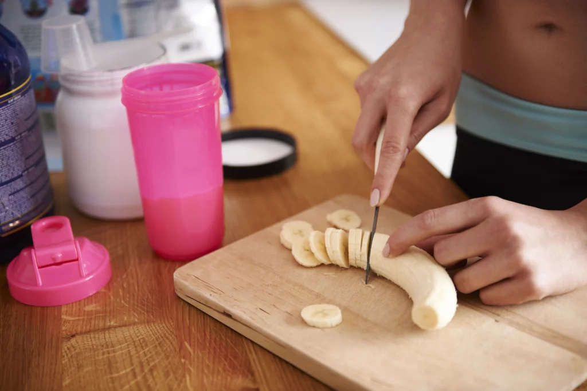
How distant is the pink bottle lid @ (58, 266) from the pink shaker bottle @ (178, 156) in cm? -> 13.7
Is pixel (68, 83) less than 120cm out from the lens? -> Yes
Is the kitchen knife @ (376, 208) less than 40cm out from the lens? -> No
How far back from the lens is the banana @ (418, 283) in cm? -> 69.0
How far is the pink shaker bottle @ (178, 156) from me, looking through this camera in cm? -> 73.4
